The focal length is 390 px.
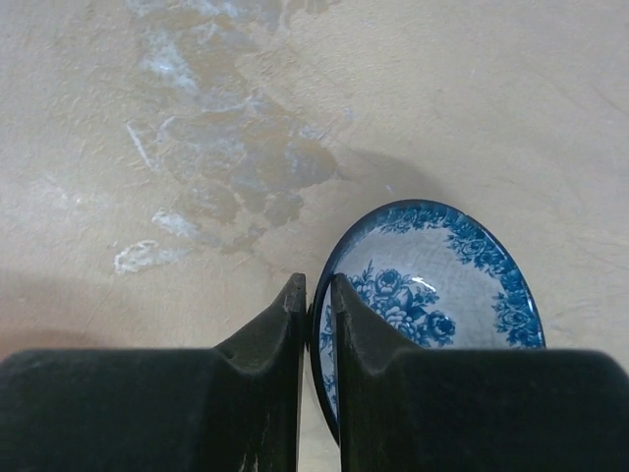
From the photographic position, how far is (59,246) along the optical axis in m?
0.171

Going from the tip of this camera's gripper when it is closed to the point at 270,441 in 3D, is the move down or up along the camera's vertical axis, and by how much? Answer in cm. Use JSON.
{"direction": "down", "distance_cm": 1.8}

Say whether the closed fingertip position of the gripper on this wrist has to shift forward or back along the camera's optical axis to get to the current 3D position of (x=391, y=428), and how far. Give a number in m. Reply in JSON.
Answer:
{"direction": "back", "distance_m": 0.108}

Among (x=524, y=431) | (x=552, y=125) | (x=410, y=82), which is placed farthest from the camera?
(x=552, y=125)

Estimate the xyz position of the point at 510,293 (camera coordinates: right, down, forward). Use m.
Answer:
(0.089, 0.025, 0.180)

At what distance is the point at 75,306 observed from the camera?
0.573ft

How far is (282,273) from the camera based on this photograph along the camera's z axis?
0.637ft

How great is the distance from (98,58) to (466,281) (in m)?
0.195

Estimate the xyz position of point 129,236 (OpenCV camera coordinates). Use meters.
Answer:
(-0.088, -0.002, 0.177)

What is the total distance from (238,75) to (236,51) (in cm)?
1.1

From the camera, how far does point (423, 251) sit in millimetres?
180

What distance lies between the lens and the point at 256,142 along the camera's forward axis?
185mm

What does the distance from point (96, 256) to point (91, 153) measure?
0.046 metres

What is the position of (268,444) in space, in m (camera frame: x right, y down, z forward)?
(-0.009, 0.034, 0.064)

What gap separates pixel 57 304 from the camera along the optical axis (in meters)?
0.173

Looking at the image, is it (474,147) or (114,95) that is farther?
(474,147)

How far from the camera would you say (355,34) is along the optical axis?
19.0 centimetres

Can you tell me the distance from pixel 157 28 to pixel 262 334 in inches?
6.09

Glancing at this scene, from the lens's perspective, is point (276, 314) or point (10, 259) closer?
point (276, 314)

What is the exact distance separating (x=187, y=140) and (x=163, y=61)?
0.036 metres

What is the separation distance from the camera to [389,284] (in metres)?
0.181

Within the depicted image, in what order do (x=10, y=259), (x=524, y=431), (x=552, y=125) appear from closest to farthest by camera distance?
1. (x=524, y=431)
2. (x=10, y=259)
3. (x=552, y=125)

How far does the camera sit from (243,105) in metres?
0.182

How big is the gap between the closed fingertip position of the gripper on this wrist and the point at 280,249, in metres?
0.048

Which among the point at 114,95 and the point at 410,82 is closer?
the point at 114,95

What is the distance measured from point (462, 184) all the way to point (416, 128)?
40 millimetres

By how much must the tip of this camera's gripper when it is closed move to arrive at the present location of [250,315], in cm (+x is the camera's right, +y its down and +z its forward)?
(-3.4, 2.1, 4.3)
